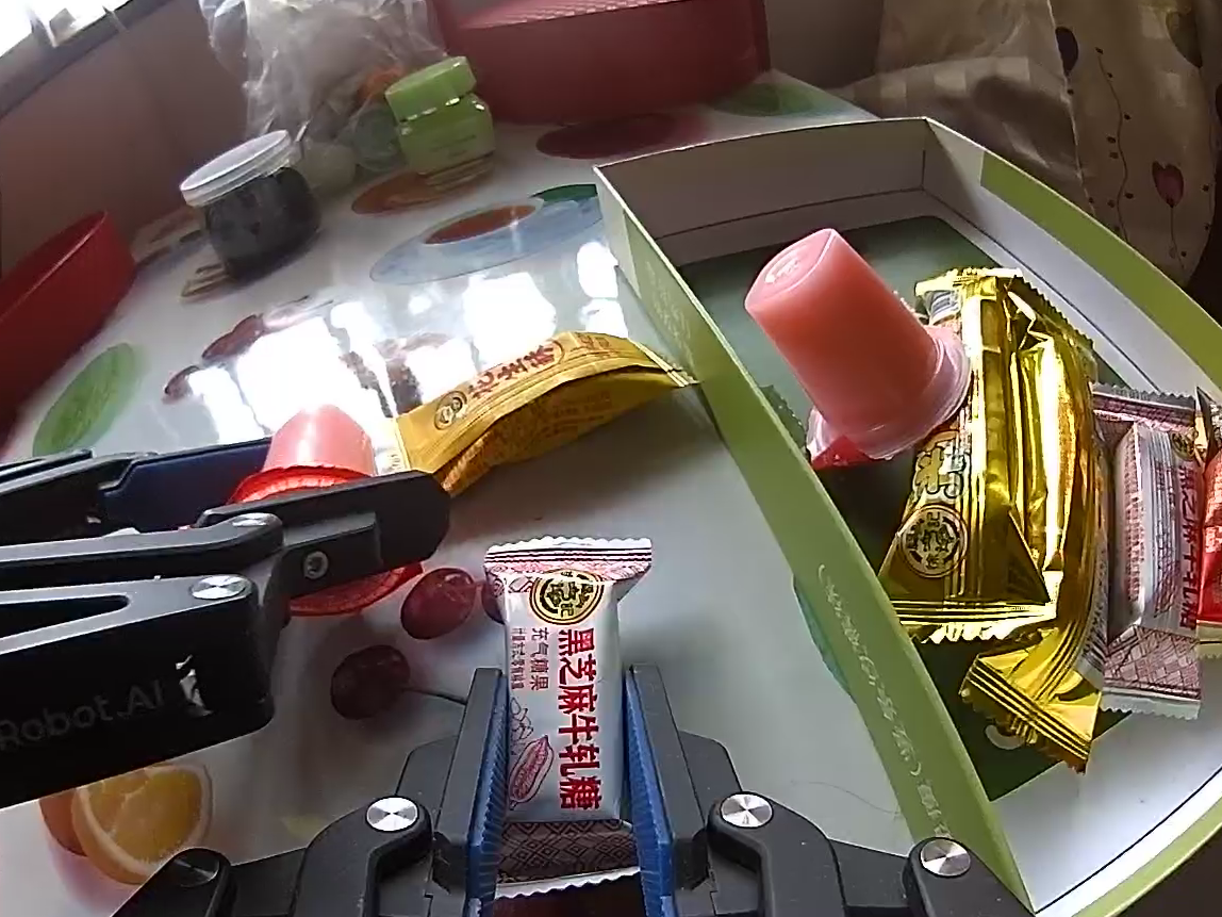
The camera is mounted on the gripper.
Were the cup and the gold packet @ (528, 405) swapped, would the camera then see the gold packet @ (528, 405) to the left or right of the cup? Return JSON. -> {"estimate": "right"}
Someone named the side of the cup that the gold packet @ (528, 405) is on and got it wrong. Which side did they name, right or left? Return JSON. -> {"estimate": "right"}
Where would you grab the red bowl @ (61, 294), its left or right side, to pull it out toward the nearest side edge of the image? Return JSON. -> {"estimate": "left"}
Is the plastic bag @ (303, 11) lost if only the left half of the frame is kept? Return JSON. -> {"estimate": "no"}
